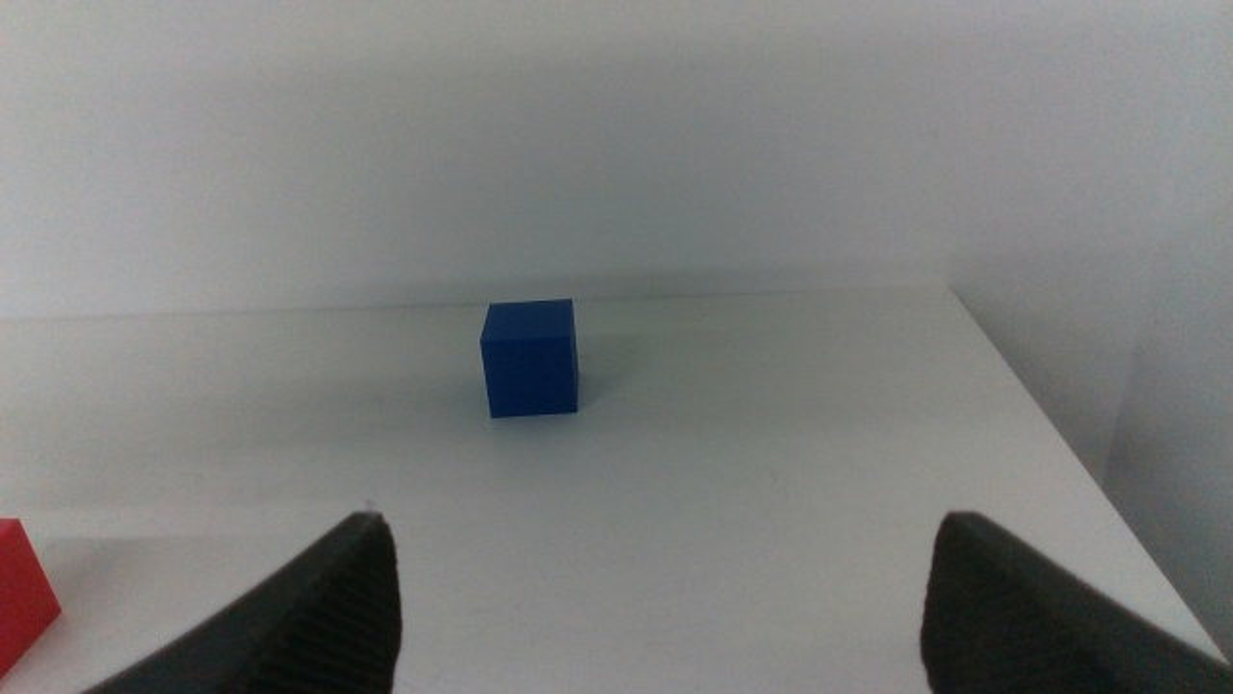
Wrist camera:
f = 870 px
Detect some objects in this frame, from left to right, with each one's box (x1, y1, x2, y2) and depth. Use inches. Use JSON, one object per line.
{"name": "red cube", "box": [0, 519, 60, 677], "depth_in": 14.1}
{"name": "blue cube", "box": [480, 299, 578, 418], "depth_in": 19.1}

